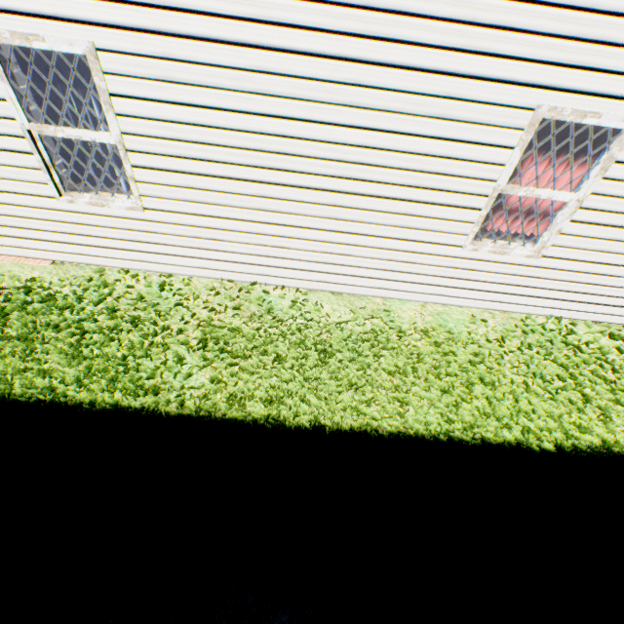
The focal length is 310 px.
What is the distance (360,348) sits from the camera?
3881 millimetres

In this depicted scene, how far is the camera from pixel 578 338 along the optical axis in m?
4.41

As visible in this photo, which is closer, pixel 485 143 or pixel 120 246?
pixel 485 143

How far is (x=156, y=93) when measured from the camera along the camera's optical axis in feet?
9.66

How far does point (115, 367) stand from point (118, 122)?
2483 millimetres

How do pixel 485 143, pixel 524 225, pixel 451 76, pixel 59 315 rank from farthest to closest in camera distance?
pixel 524 225 > pixel 59 315 > pixel 485 143 > pixel 451 76

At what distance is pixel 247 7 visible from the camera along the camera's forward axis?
2496 mm

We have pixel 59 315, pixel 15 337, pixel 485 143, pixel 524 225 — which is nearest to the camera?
pixel 485 143

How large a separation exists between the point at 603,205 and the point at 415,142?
229cm

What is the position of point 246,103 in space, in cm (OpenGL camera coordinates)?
(-63, 198, -297)

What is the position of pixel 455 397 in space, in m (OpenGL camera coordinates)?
(1.60, -0.95, -3.47)

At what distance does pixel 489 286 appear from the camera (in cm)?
438

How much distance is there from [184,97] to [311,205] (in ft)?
5.23

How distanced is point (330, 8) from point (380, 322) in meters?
3.23

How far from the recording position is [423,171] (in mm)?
3322

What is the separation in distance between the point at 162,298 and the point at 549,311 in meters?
5.57

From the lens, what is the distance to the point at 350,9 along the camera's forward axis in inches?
97.3

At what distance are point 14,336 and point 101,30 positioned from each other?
305cm

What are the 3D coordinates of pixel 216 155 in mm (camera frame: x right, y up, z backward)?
(-1011, 1664, -3318)

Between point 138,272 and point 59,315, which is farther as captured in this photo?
point 138,272

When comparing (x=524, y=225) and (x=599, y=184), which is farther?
(x=524, y=225)

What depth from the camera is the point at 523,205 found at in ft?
12.9

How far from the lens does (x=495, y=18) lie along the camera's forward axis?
247 centimetres
